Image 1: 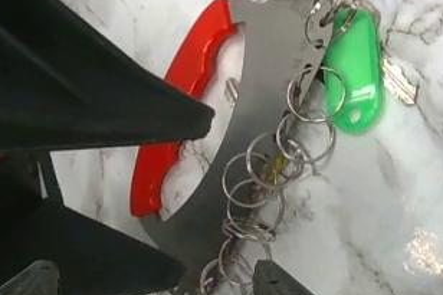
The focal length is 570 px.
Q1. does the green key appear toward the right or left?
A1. Right.

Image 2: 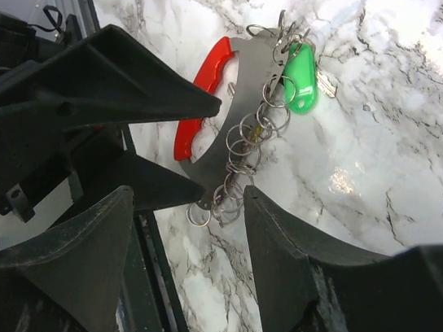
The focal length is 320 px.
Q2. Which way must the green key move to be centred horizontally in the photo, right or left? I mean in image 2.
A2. Left.

